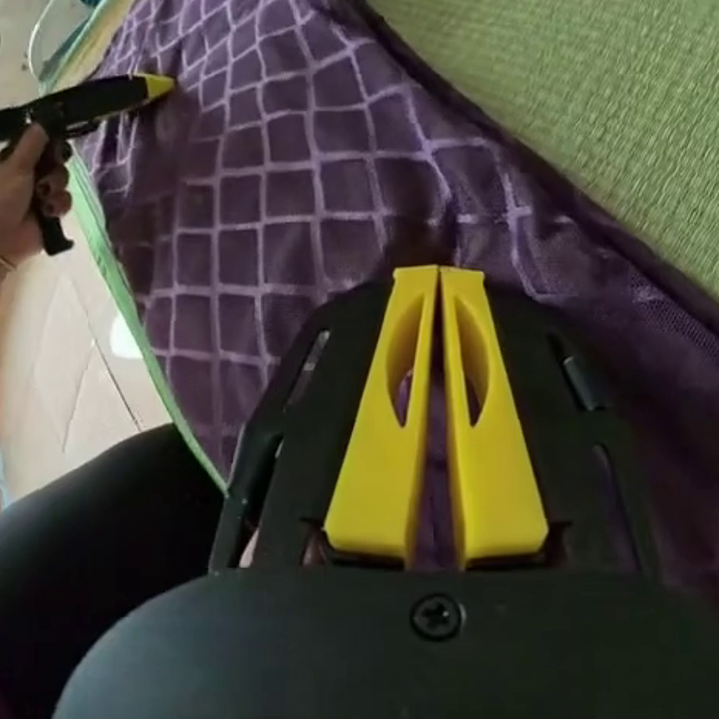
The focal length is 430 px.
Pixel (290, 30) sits 0.366 m from the camera.
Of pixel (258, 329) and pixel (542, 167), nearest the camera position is pixel (542, 167).
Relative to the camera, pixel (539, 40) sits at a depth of 0.271 m.
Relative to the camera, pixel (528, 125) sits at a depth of 0.275 m.
